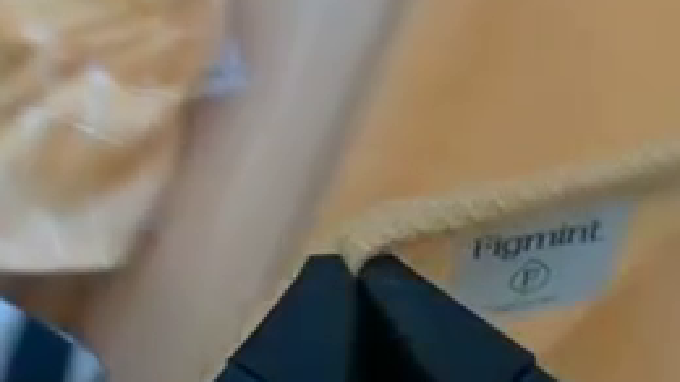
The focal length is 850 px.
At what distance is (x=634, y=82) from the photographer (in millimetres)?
401

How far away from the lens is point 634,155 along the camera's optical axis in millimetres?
388

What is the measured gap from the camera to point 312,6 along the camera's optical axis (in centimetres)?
47.7

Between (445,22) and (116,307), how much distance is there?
0.761 ft

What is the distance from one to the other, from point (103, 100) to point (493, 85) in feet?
0.632

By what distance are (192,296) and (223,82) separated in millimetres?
124

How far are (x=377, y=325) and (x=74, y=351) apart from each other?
1.174 feet

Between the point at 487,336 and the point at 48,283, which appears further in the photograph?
the point at 48,283

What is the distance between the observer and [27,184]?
378 millimetres

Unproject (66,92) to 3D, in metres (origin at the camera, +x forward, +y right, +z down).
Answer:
(0.404, -0.136, -0.049)

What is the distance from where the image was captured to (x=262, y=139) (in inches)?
18.01

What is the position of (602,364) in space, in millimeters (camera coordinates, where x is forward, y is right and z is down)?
(365, 106, 71)

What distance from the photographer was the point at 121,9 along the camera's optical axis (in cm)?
43.6

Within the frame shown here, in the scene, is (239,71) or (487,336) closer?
(487,336)

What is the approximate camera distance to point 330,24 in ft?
1.538

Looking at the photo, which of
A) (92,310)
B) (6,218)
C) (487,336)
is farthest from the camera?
(92,310)

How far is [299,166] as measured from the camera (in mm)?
444
